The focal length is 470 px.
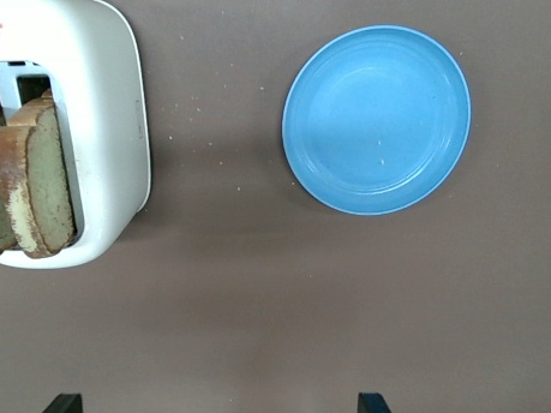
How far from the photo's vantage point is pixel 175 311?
592 mm

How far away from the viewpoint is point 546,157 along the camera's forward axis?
54.6 cm

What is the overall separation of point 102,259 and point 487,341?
515 mm

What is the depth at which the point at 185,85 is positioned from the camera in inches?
19.71

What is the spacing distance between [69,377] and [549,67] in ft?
2.301

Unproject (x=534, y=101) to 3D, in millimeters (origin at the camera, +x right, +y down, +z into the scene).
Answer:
(282, -114, 524)

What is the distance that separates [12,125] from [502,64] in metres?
0.474

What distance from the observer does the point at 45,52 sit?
0.332 m

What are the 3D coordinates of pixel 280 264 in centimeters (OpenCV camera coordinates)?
(0.5, 7.3, 57.6)

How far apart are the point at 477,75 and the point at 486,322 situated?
316mm

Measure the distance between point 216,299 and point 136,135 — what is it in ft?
0.782

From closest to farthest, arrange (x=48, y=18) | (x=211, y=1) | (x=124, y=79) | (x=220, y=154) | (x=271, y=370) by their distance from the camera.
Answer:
(x=48, y=18), (x=124, y=79), (x=211, y=1), (x=220, y=154), (x=271, y=370)

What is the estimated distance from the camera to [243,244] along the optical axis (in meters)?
0.565

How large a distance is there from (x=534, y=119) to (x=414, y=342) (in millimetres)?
309

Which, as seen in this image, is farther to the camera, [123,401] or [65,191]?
[123,401]

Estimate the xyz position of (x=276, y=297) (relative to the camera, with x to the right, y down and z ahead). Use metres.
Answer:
(0.001, 0.116, 0.591)

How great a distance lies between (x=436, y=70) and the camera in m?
0.499

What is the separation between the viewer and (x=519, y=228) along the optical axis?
574mm

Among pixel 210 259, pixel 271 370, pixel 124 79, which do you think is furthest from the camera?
pixel 271 370

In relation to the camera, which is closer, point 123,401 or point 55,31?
point 55,31

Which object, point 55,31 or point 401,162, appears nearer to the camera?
point 55,31

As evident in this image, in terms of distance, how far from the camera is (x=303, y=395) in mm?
644

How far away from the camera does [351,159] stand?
0.531m
